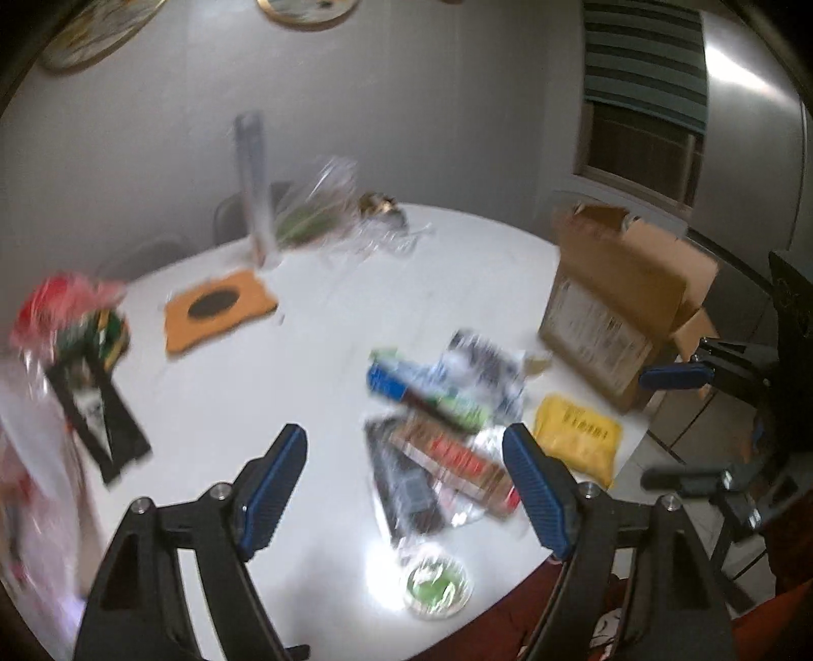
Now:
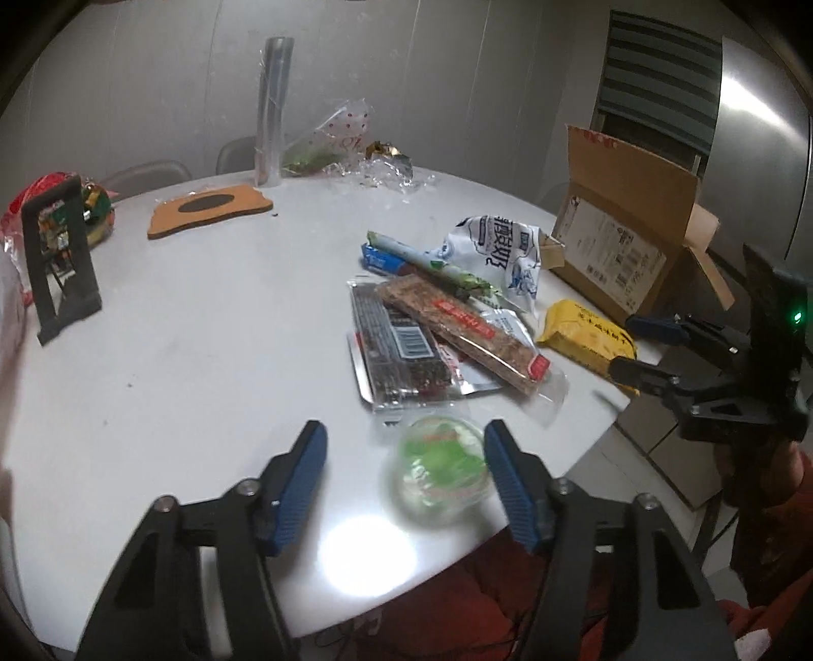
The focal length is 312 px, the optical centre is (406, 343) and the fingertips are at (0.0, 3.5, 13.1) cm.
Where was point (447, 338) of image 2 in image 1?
[443, 479]
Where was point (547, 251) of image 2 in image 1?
[533, 367]
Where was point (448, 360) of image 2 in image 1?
[444, 499]
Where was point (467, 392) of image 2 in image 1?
[457, 524]
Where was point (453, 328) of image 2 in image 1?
[448, 470]
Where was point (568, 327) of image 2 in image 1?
[552, 437]
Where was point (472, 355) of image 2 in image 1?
[463, 490]
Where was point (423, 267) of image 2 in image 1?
[423, 403]
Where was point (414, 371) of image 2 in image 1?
[418, 518]
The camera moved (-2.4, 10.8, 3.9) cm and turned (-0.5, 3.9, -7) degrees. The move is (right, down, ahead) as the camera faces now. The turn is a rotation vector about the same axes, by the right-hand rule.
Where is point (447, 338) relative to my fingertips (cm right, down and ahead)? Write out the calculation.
Same point in image 1: (443, 479)
Lens distortion: too large to triangulate
Estimated depth ~ 18.7 cm
Right of the camera = (x - centre x) * depth / focal length = (447 - 406) * 18.7 / 312 = 2.5 cm
Down from the camera = (y - centre y) * depth / focal length = (338 - 343) * 18.7 / 312 = -0.3 cm
From the fingertips = (right, down, depth) - fingertips = (2.5, -0.3, 18.7) - (0.0, 3.5, 13.1) = (2.5, -3.8, 5.6) cm
Would closing now pinch that exact spot? no
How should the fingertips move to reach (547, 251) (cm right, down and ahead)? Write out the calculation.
Same point in image 1: (533, 367)
Lens distortion: too large to triangulate
Estimated depth ~ 23.3 cm
Right of the camera ~ 11.8 cm
Down from the camera ~ -7.7 cm
From the fingertips = (right, down, depth) - fingertips = (11.8, -7.7, 23.3) - (0.0, 3.5, 13.1) = (11.8, -11.2, 10.2) cm
Would closing now pinch that exact spot? no
